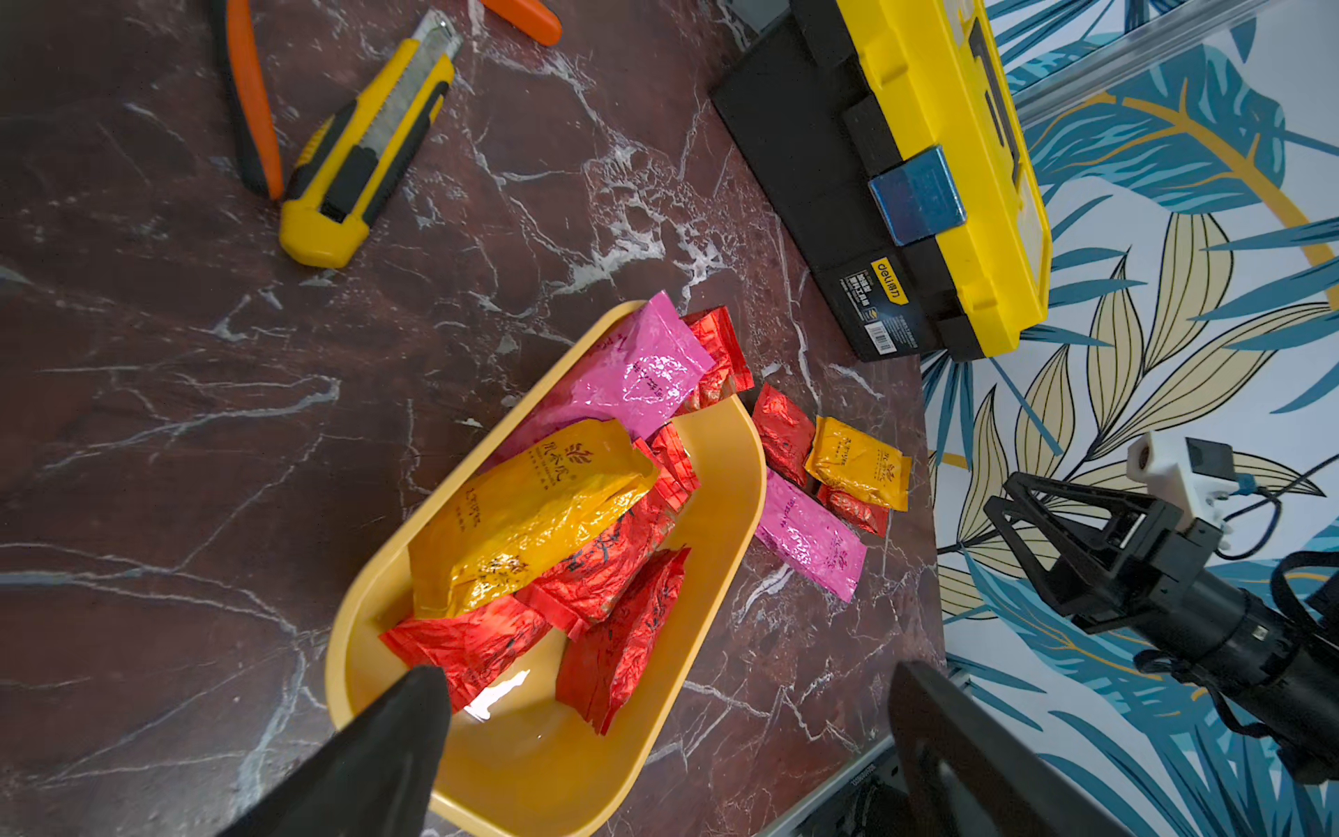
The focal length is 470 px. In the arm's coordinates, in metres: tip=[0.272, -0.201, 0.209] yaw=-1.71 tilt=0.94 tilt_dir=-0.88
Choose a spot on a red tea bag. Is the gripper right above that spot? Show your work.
Red tea bag: at (602, 669)
Going straight down, the gripper lands at: (439, 590)
Error right in the image ≈ 0.089 m
Error up in the image ≈ -0.049 m
Image right, in the arm's axes = (cos(yaw), sin(yaw)) = (cos(-1.71), sin(-1.71)) = (-0.139, -0.990)
Image up, in the arm's axes = (-sin(yaw), cos(yaw)) = (0.990, -0.139)
Move = error right × image right + error up × image up = 0.089 × (-0.139, -0.990) + (-0.049) × (0.990, -0.139) = (-0.061, -0.081) m
New position = tip + move = (0.272, -0.201) + (-0.061, -0.081) = (0.211, -0.282) m
Length of the move = √((-0.061)² + (-0.081)²) = 0.101 m
Lined up (within 0.02 m)? 0.101 ≥ 0.02, so no
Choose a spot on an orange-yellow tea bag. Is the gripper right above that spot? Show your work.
Orange-yellow tea bag: at (532, 510)
Going straight down, the gripper lands at: (439, 590)
Error right in the image ≈ 0.030 m
Error up in the image ≈ 0.031 m
Image right, in the arm's axes = (cos(yaw), sin(yaw)) = (cos(-1.71), sin(-1.71)) = (-0.139, -0.990)
Image up, in the arm's axes = (-sin(yaw), cos(yaw)) = (0.990, -0.139)
Move = error right × image right + error up × image up = 0.030 × (-0.139, -0.990) + 0.031 × (0.990, -0.139) = (0.027, -0.034) m
New position = tip + move = (0.272, -0.201) + (0.027, -0.034) = (0.299, -0.235) m
Length of the move = √(0.027² + (-0.034)²) = 0.043 m
Lined up (within 0.02 m)? 0.043 ≥ 0.02, so no
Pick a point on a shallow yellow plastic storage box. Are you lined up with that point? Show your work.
Shallow yellow plastic storage box: at (532, 774)
Going straight down, the gripper lands at: (439, 590)
Error right in the image ≈ 0.061 m
Error up in the image ≈ -0.095 m
Image right, in the arm's axes = (cos(yaw), sin(yaw)) = (cos(-1.71), sin(-1.71)) = (-0.139, -0.990)
Image up, in the arm's axes = (-sin(yaw), cos(yaw)) = (0.990, -0.139)
Move = error right × image right + error up × image up = 0.061 × (-0.139, -0.990) + (-0.095) × (0.990, -0.139) = (-0.103, -0.047) m
New position = tip + move = (0.272, -0.201) + (-0.103, -0.047) = (0.169, -0.248) m
Length of the move = √((-0.103)² + (-0.047)²) = 0.113 m
Lined up (within 0.02 m)? 0.113 ≥ 0.02, so no
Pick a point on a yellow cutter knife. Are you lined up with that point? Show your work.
Yellow cutter knife: at (356, 158)
Going straight down, the gripper lands at: (439, 590)
Error right in the image ≈ -0.043 m
Error up in the image ≈ 0.186 m
Image right, in the arm's axes = (cos(yaw), sin(yaw)) = (cos(-1.71), sin(-1.71)) = (-0.139, -0.990)
Image up, in the arm's axes = (-sin(yaw), cos(yaw)) = (0.990, -0.139)
Move = error right × image right + error up × image up = -0.043 × (-0.139, -0.990) + 0.186 × (0.990, -0.139) = (0.190, 0.017) m
New position = tip + move = (0.272, -0.201) + (0.190, 0.017) = (0.462, -0.184) m
Length of the move = √(0.190² + 0.017²) = 0.191 m
Lined up (within 0.02 m)? 0.191 ≥ 0.02, so no
